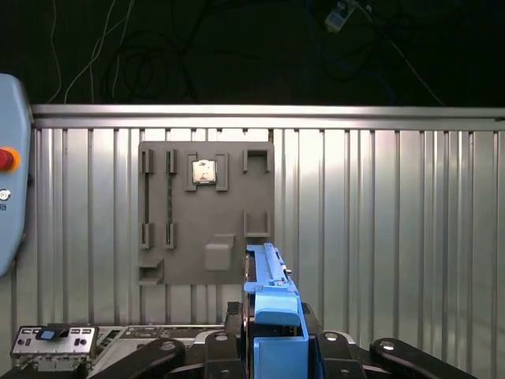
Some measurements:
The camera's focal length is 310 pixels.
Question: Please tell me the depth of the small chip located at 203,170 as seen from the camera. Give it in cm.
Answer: about 46.2 centimetres

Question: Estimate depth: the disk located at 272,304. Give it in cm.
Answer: about 12.4 centimetres

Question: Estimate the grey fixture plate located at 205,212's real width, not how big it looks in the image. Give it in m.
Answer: about 0.202 metres

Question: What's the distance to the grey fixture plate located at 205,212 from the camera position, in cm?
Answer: about 47.4 centimetres

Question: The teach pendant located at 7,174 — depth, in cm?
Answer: about 44.1 centimetres

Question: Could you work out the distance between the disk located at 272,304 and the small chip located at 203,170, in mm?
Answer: about 356 millimetres

